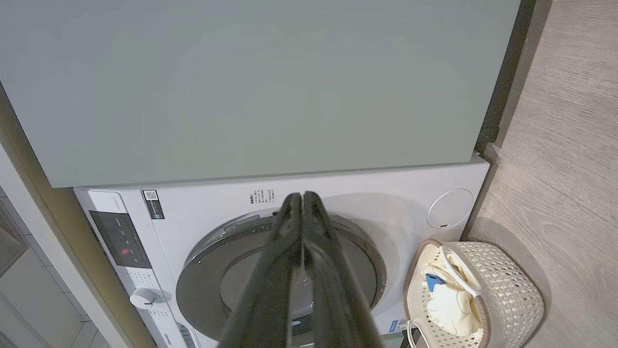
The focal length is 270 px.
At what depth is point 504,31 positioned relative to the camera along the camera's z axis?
0.42m

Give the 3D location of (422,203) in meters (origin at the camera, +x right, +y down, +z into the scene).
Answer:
(0.242, 0.063, 0.577)

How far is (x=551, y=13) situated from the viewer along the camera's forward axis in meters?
0.43

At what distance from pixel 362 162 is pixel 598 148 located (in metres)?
0.35

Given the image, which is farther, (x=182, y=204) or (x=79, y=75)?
(x=182, y=204)

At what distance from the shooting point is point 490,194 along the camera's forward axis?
596mm

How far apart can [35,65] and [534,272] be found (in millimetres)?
885

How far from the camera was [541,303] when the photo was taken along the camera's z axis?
0.47 m

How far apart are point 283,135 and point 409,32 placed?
0.827ft

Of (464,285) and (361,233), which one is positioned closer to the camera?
(464,285)

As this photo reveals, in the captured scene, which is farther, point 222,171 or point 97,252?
point 97,252

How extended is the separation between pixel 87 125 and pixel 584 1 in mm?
787

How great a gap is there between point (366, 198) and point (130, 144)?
0.43 metres

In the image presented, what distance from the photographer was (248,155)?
455 mm

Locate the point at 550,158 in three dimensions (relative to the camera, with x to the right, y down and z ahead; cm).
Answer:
(42.3, -2.7, 45.8)

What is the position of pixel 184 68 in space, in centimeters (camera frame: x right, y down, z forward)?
(-18.0, -15.1, 37.4)

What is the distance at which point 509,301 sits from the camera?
455mm

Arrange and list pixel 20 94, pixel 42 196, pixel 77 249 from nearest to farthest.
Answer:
pixel 20 94, pixel 42 196, pixel 77 249

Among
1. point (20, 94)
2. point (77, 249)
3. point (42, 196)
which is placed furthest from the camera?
point (77, 249)

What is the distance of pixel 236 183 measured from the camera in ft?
1.56

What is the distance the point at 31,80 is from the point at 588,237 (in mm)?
859

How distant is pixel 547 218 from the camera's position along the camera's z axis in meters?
0.47

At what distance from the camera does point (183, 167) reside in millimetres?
446
